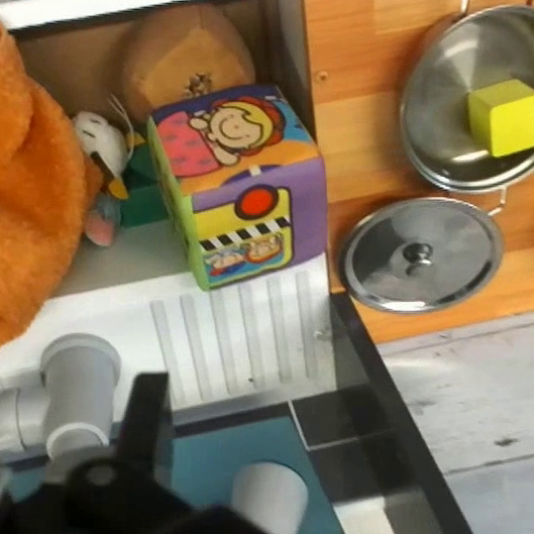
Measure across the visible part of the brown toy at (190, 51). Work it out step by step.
True size ≈ 7.4 cm
Opposite edges: (120, 77), (239, 35)
Size in the image = √((239 − 120)² + (77 − 35)²) = 126 px
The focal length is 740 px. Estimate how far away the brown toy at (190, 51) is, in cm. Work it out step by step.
Depth = focal length × true size / size in the image = 740 × 7.4 / 126 = 43.5 cm
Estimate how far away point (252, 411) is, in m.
0.504
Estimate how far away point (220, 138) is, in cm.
39.9
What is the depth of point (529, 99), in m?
0.385
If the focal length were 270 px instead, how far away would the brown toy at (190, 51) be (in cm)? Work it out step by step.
Depth = focal length × true size / size in the image = 270 × 7.4 / 126 = 15.9 cm
